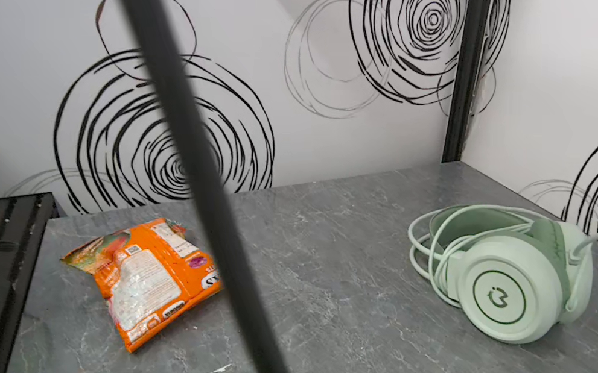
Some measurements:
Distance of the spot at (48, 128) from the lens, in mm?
620 mm

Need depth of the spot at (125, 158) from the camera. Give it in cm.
66.4 cm

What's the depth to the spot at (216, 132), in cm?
69.4 cm

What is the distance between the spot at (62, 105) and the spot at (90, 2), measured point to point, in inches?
5.3 in

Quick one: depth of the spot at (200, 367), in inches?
14.2 in

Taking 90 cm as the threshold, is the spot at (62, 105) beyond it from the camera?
no

